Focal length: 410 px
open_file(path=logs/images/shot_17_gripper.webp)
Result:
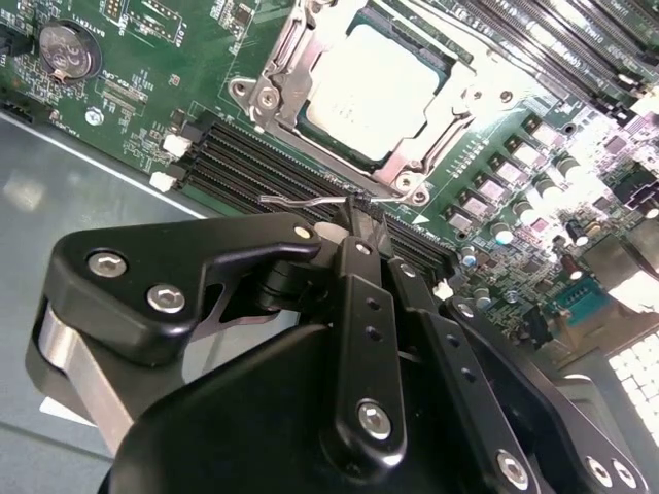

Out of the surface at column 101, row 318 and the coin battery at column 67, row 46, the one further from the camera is the coin battery at column 67, row 46.
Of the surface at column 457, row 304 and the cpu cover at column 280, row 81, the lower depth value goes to the surface at column 457, row 304.
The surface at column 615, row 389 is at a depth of 0.188m.
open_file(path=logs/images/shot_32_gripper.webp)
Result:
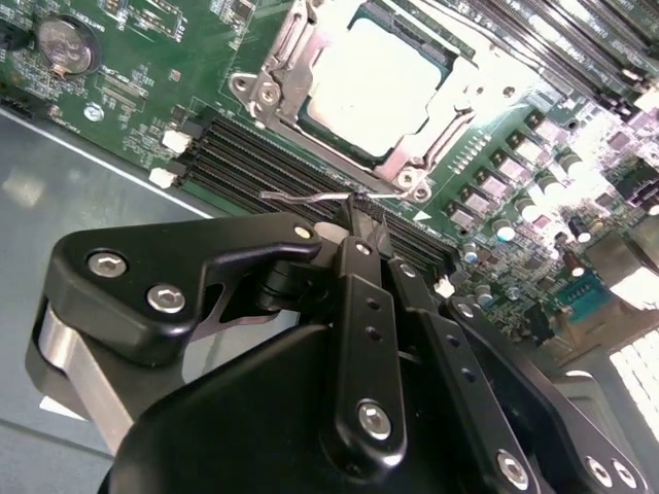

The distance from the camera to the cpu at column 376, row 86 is 0.158m.
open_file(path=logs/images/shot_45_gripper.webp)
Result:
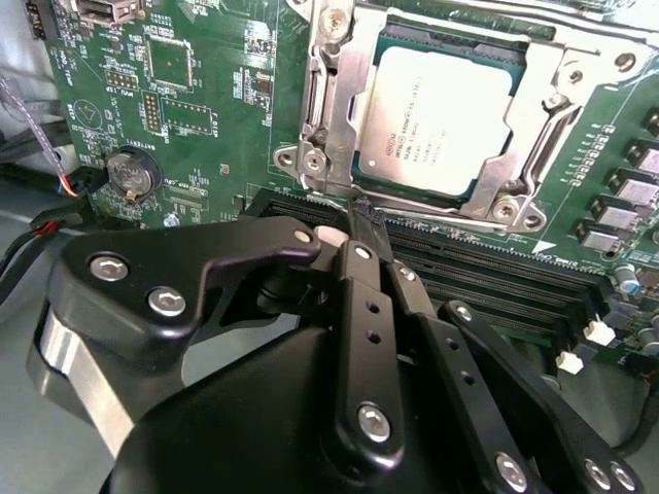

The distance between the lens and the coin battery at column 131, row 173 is 0.171m.
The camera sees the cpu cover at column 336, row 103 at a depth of 0.132m.
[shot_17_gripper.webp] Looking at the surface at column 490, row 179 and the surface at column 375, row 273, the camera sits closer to the surface at column 375, row 273.
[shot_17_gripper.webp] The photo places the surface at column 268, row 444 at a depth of 0.061m.
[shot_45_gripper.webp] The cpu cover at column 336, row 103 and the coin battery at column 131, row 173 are 0.096m apart.
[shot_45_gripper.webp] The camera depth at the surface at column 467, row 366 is 0.089m.
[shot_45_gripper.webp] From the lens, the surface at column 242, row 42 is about 0.133m away.
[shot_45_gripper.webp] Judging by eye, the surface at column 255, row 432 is 0.062m from the camera.
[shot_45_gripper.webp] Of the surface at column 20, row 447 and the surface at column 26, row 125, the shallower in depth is the surface at column 20, row 447.
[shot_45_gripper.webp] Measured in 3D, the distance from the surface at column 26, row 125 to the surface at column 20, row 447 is 0.147m.
